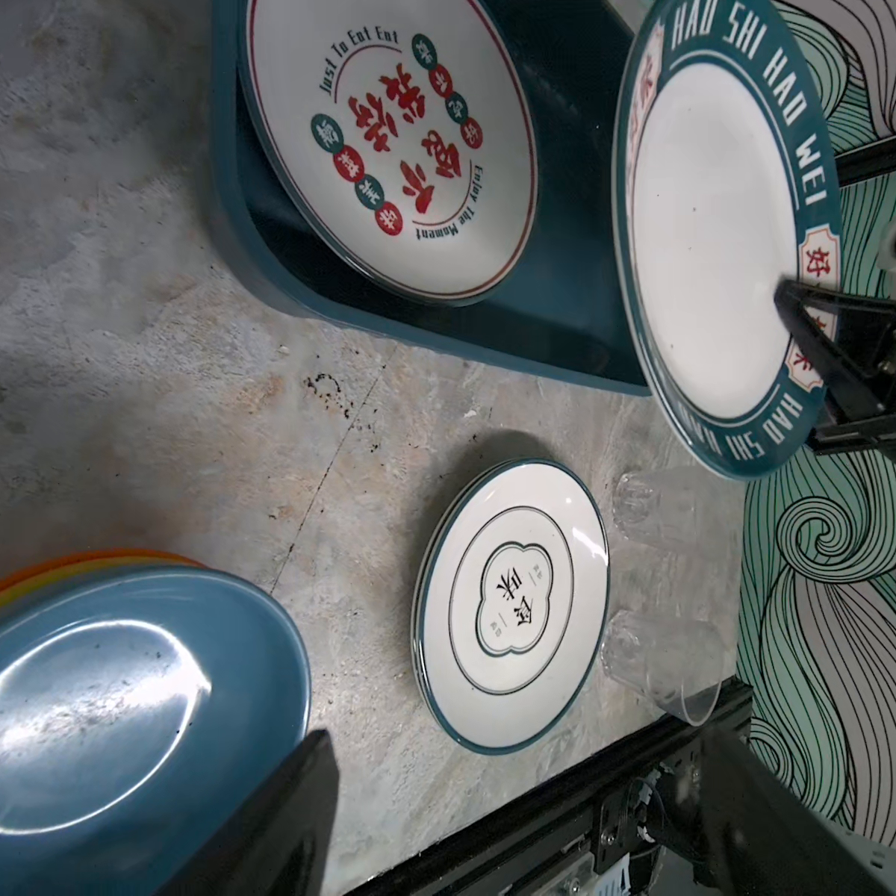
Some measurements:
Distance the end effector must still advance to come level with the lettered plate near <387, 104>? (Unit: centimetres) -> 29.3 cm
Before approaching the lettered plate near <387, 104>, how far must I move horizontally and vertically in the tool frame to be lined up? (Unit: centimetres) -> 7.2 cm to the left; 13.1 cm up
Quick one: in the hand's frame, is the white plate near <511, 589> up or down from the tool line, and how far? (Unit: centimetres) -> 16.7 cm down
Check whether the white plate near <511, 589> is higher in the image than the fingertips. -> Yes
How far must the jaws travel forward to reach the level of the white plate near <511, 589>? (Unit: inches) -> 9.5 in
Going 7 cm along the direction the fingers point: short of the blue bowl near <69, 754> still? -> No
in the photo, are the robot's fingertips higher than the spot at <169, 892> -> Yes
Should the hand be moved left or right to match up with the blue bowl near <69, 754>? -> Left
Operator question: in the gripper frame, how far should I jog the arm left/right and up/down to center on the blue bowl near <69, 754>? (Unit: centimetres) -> 14.9 cm to the left; 7.0 cm down
